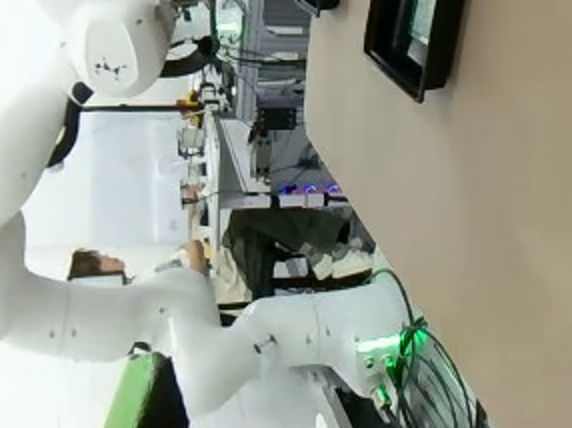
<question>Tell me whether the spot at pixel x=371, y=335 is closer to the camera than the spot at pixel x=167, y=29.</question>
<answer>no</answer>
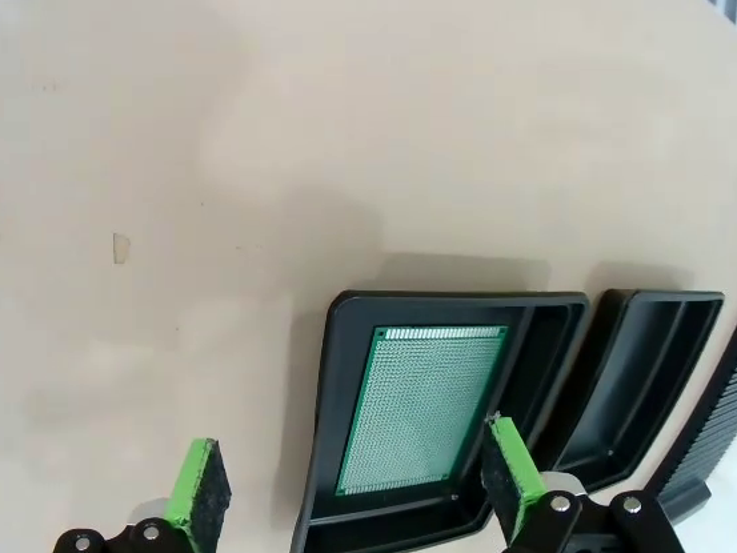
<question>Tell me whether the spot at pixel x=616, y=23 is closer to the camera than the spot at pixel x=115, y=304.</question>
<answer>no</answer>
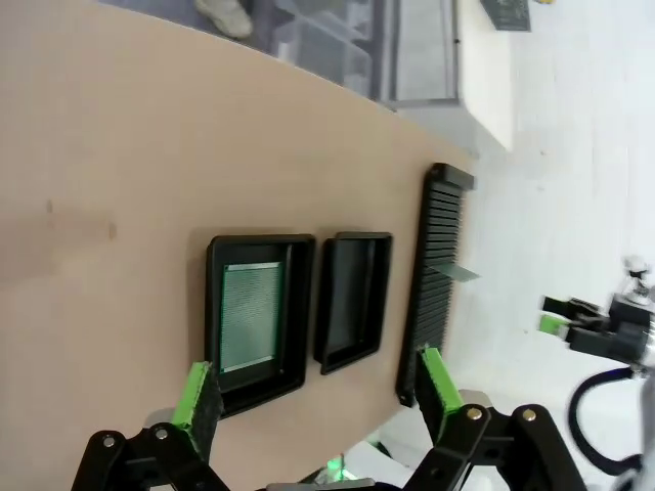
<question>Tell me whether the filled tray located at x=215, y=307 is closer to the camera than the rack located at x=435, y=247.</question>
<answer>yes</answer>
